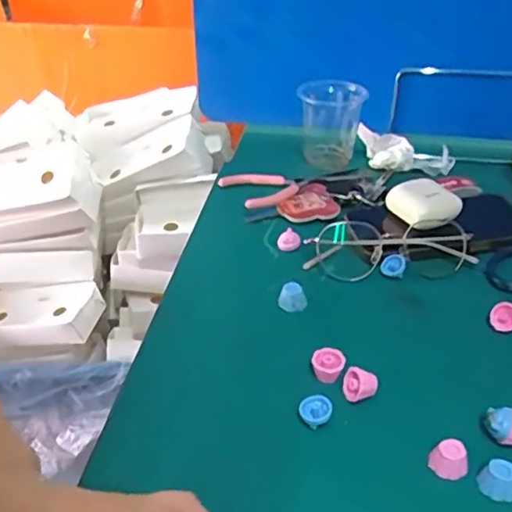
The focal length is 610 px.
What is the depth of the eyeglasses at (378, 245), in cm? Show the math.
Opposite edges: (304, 263), (478, 263)
True span ≈ 13.8 cm
Span in the image = 478 - 304 = 174 px
Distance = focal length · true span / span in the image = 610 · 13.8 / 174 = 48.4 cm
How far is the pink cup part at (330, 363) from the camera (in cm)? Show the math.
Opposite edges: (328, 347), (328, 383)
True span ≈ 2.3 cm
Span in the image = 383 - 347 = 36 px
Distance = focal length · true span / span in the image = 610 · 2.3 / 36 = 39.0 cm
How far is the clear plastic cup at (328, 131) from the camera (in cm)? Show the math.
Opposite edges: (332, 79), (332, 170)
True span ≈ 9.3 cm
Span in the image = 170 - 79 = 91 px
Distance = focal length · true span / span in the image = 610 · 9.3 / 91 = 62.3 cm
